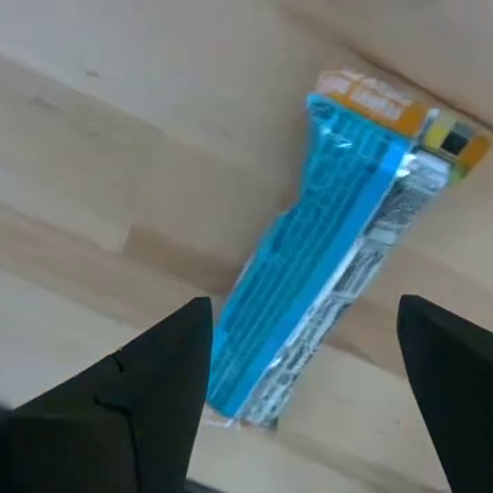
How big a vertical shift, in the gripper's own frame, aims the gripper at the light blue bar at [308, 254]? Tell me briefly. Answer: 0.3 inches up in the tool frame.
How much more must the gripper move forward for its fingers to be level with the light blue bar at [308, 254]? Tell me briefly. Answer: Approximately 1.1 inches.
